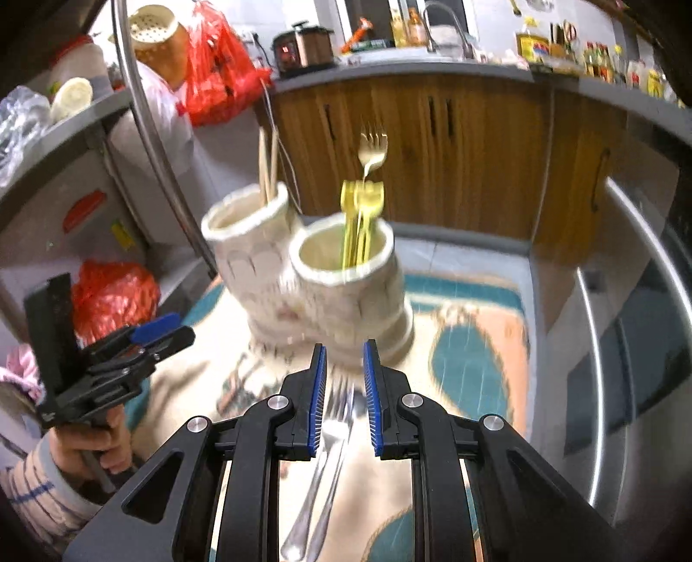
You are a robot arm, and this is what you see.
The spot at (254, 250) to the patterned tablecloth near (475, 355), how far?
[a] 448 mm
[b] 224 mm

[b]

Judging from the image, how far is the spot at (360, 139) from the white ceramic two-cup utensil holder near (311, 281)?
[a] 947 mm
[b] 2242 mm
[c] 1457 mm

[a]

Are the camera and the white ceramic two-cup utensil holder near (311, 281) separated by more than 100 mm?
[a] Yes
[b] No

[a]

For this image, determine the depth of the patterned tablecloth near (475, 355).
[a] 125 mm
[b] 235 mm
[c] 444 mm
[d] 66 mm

[b]

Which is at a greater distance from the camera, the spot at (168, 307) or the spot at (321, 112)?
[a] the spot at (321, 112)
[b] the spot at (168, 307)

[a]

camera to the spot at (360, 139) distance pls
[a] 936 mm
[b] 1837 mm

[a]

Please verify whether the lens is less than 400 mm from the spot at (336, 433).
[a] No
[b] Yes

[b]

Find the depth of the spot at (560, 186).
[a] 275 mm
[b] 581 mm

[b]

